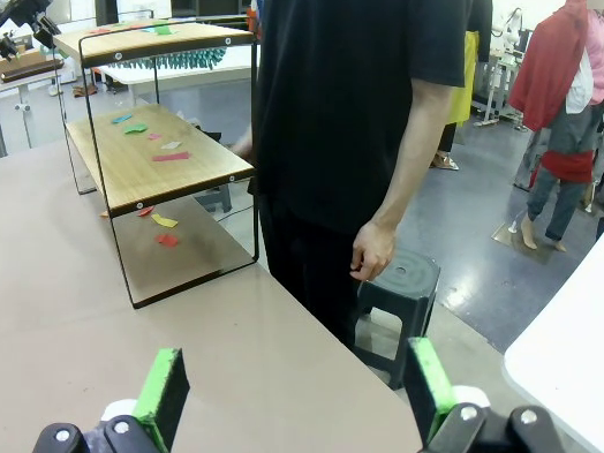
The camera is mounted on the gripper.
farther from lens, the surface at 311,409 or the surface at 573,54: the surface at 573,54
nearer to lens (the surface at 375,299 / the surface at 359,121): the surface at 359,121
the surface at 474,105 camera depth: 457.8 cm
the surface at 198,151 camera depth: 60.2 cm
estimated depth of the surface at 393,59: 57.2 cm
